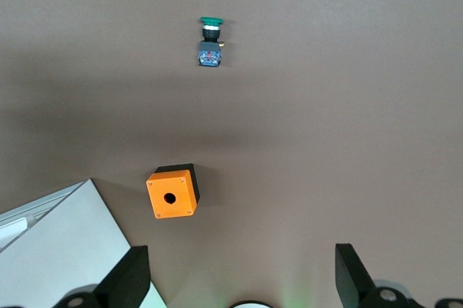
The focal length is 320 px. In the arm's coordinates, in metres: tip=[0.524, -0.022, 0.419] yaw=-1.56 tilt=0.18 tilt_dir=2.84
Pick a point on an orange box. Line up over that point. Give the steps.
Orange box: pixel (171, 186)
Spot straight below the gripper: (267, 99)
Offset right in the image ≈ -0.171 m
Offset up in the image ≈ -0.142 m
Image right, in the arm's axes = (cos(yaw), sin(yaw)) = (cos(-1.56), sin(-1.56)) = (0.011, -1.000)
Image up, in the arm's axes = (-sin(yaw), cos(yaw)) = (1.000, 0.011)
Move = offset right × image right + offset up × image up = -0.171 × (0.011, -1.000) + (-0.142) × (1.000, 0.011) = (-0.144, 0.169) m
New position = tip + move = (0.524, -0.022) + (-0.144, 0.169) = (0.380, 0.147) m
Length of the move = √((-0.144)² + 0.169²) = 0.222 m
Lined up before the move (within 0.02 m)? 0.222 ≥ 0.02, so no
